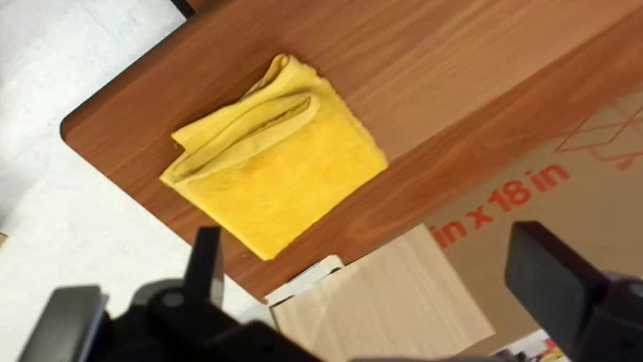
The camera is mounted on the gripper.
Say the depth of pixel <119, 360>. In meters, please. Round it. 0.10
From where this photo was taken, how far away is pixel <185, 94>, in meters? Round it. 0.47
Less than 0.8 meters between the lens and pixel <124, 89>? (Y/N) Y
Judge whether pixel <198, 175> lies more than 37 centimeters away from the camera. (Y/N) Y
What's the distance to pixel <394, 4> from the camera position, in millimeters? 467
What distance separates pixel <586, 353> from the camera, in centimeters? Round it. 9
